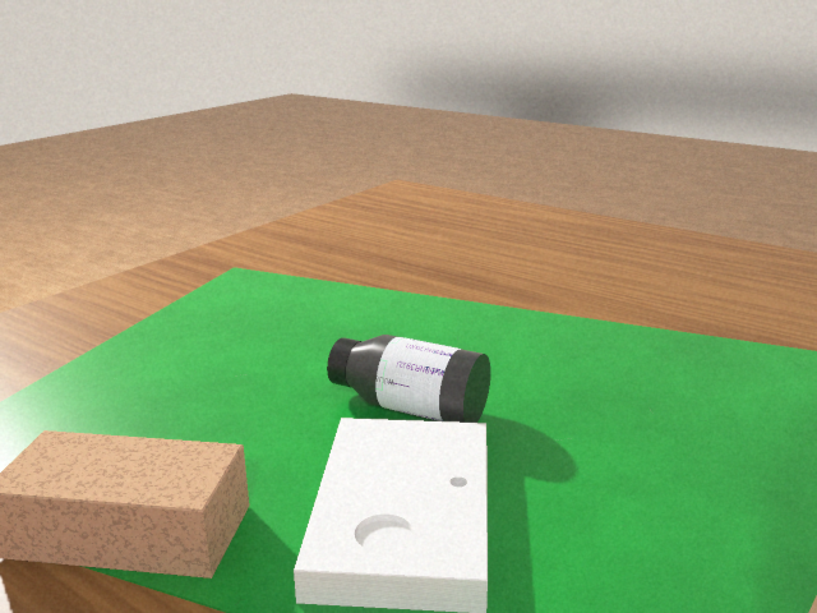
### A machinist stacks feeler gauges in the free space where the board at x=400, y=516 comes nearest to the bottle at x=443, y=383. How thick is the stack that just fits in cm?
about 0.8cm

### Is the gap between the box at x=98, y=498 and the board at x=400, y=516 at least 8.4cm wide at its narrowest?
no

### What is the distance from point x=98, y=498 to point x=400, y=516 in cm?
about 13.5cm

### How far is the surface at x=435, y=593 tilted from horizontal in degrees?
about 90 deg

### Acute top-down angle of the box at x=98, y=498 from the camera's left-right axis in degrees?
about 8 deg

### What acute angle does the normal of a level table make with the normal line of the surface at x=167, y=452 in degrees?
about 0 deg

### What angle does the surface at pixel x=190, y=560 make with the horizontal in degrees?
about 90 deg

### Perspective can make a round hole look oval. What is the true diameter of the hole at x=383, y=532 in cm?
about 2.7cm

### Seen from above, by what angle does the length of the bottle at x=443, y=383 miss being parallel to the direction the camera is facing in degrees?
about 64 deg

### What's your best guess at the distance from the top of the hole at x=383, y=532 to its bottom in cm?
about 0.4cm

